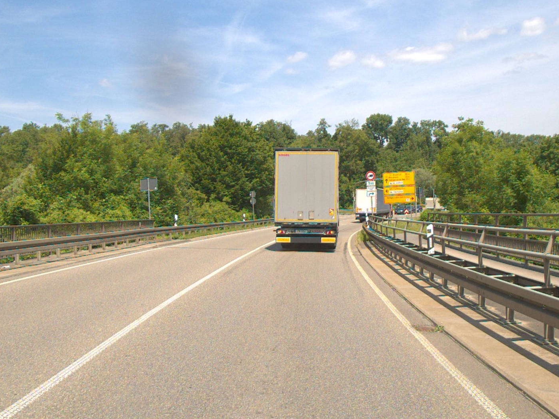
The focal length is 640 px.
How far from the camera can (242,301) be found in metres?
11.2

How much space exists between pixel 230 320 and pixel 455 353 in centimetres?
346

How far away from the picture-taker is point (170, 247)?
89.7ft

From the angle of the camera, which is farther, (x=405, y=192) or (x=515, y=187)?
(x=405, y=192)

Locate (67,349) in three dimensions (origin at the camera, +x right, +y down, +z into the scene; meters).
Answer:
(-2.37, 1.49, 7.19)

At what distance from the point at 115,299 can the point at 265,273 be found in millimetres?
5564

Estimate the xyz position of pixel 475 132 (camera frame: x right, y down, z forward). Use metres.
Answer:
(11.00, -4.14, 35.81)

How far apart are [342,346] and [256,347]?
3.32ft

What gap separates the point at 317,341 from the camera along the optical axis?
7759mm

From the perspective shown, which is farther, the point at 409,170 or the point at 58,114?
the point at 409,170

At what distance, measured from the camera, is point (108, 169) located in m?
34.9

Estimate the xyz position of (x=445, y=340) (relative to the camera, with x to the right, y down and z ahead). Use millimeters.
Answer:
(2029, 1532, 7818)

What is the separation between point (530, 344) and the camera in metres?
7.16

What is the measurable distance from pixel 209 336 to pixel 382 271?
28.7 ft

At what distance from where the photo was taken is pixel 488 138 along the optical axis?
35.3 m

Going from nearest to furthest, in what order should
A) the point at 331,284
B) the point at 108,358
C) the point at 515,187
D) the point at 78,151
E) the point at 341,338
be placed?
the point at 108,358
the point at 341,338
the point at 331,284
the point at 515,187
the point at 78,151

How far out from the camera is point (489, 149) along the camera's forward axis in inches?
1374

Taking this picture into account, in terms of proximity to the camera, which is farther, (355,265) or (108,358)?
(355,265)

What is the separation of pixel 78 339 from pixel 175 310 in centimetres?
251

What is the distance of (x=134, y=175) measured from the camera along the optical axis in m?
38.2

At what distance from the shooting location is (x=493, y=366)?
6.41m

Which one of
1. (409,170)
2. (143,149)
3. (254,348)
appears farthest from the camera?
(409,170)

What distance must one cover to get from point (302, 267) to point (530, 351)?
11.4 metres
